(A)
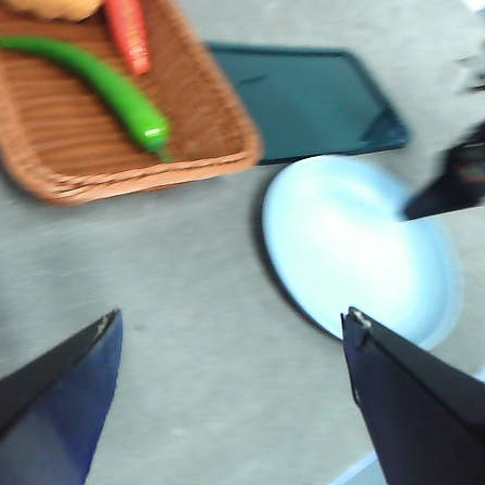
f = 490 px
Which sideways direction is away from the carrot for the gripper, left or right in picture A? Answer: right
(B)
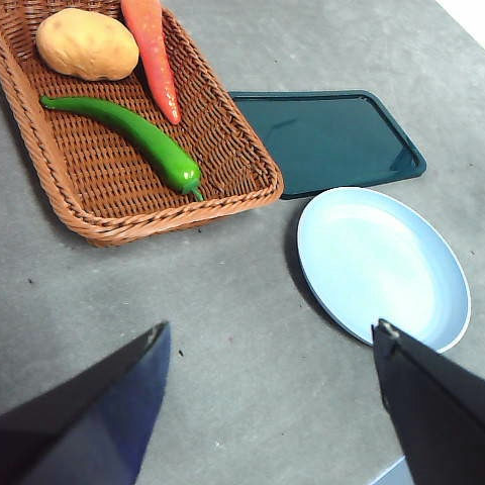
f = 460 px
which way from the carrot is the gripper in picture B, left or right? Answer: right
